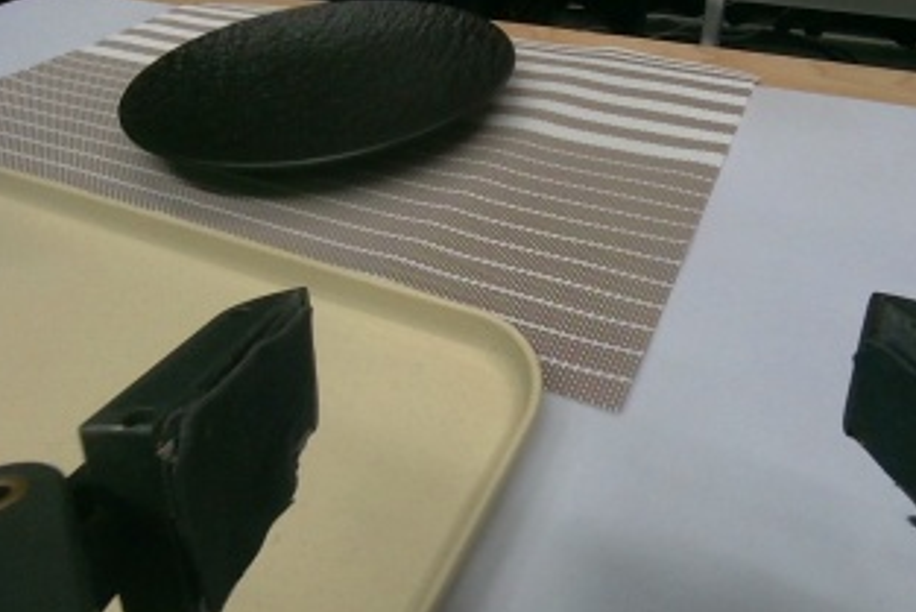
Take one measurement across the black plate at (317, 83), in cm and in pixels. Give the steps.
Physical size ≈ 20.4 cm
Edges: (121, 123), (511, 45)
Size in the image = sqrt((511 - 121)^2 + (123 - 45)^2) = 398 px
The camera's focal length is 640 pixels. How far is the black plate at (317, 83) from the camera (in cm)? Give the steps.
Distance = focal length * physical size / size in the image = 640 * 20.4 / 398 = 32.8 cm
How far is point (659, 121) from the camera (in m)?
0.330
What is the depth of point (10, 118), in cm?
36.6
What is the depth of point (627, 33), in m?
1.685
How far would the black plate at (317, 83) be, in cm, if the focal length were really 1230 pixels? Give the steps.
Distance = focal length * physical size / size in the image = 1230 * 20.4 / 398 = 63.0 cm
